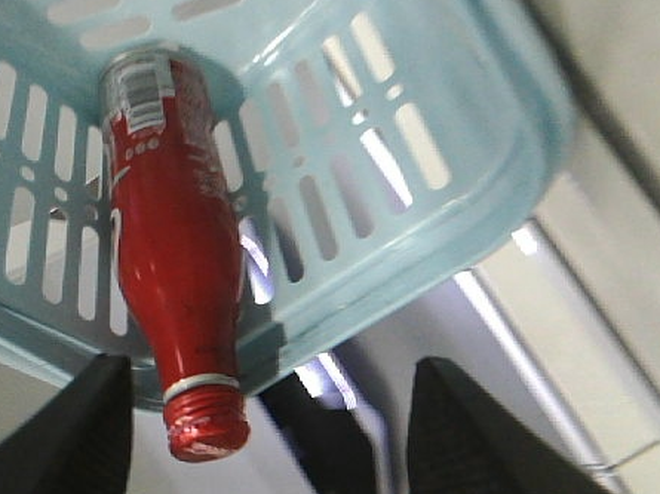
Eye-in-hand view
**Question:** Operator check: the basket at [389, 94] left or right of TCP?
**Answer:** Right

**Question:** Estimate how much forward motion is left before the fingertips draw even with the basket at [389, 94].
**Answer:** 0.209 m

